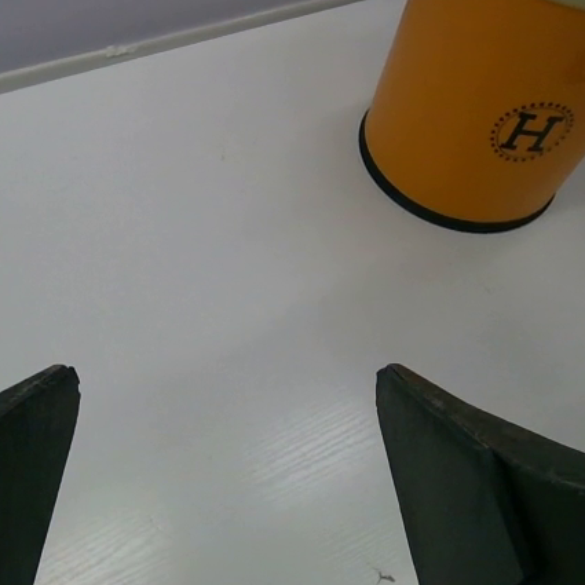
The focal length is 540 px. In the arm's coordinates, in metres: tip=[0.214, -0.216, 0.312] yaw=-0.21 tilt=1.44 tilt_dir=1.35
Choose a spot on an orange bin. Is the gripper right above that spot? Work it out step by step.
Orange bin: at (509, 73)
Where the gripper would land: (211, 541)
Offset right in the picture ≈ 0.221 m
Offset up in the picture ≈ 0.317 m
Picture right, in the arm's axes = (cos(yaw), sin(yaw)) = (cos(-0.21), sin(-0.21)) = (0.978, -0.208)
Picture up, in the arm's axes = (-sin(yaw), cos(yaw)) = (0.208, 0.978)
Move = offset right · picture right + offset up · picture up = 0.221 · (0.978, -0.208) + 0.317 · (0.208, 0.978) = (0.282, 0.264) m
Target = tip + move = (0.214, -0.216) + (0.282, 0.264) = (0.496, 0.048) m
Distance to move = √(0.282² + 0.264²) = 0.386 m
Lined up (within 0.02 m)? 0.386 ≥ 0.02, so no
